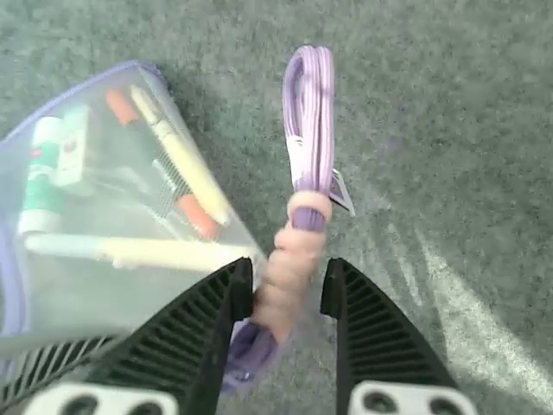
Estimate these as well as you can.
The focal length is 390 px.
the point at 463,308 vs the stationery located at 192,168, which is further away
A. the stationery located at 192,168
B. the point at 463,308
B

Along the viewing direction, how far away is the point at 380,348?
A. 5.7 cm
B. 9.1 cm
B

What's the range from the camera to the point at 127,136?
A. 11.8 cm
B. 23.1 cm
B

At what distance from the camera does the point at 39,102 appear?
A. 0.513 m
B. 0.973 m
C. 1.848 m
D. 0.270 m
D

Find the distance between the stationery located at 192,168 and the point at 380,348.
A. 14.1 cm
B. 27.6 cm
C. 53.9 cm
A

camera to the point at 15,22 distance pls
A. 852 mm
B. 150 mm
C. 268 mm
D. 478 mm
C

